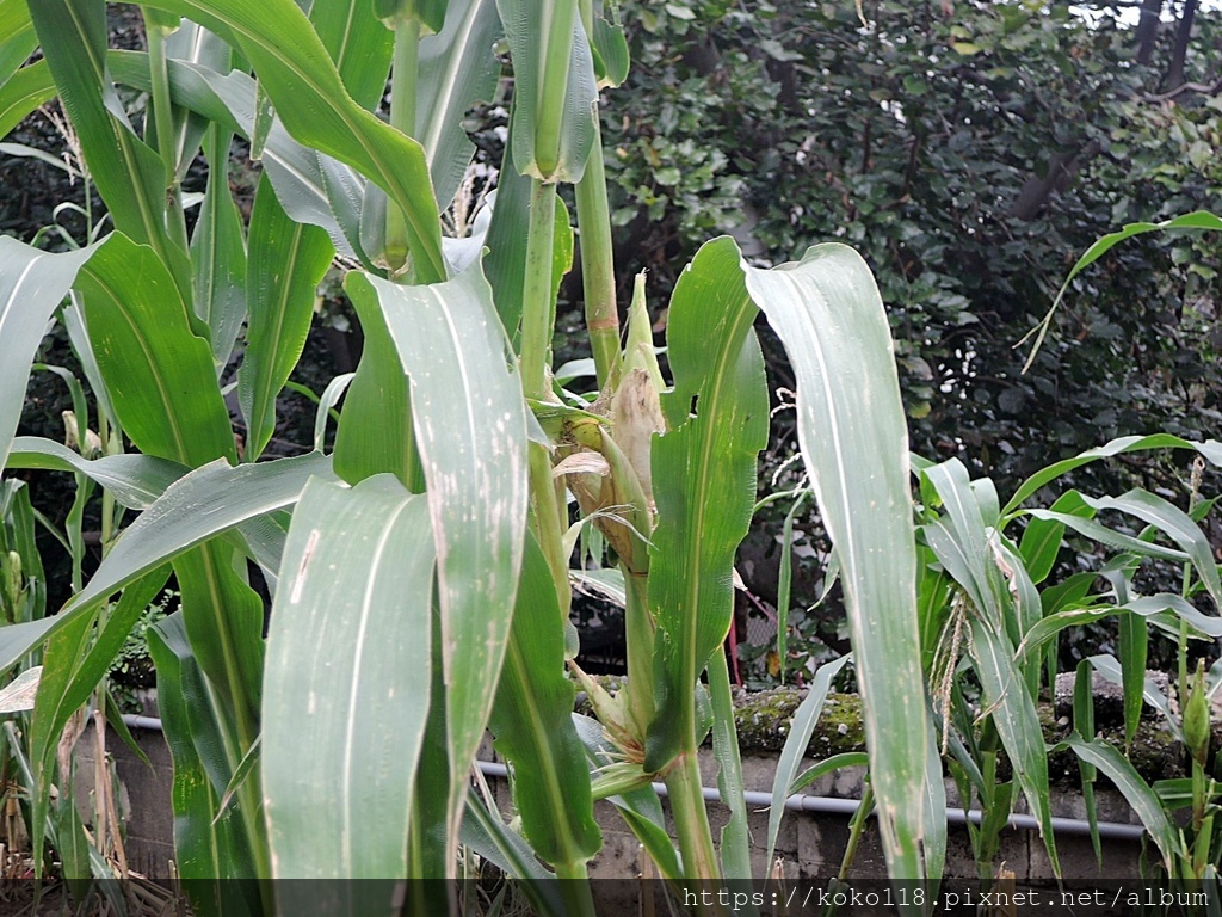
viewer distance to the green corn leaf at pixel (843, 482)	114 centimeters
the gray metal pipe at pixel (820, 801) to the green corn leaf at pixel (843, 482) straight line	110 centimeters
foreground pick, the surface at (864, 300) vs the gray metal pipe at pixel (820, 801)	the surface at (864, 300)
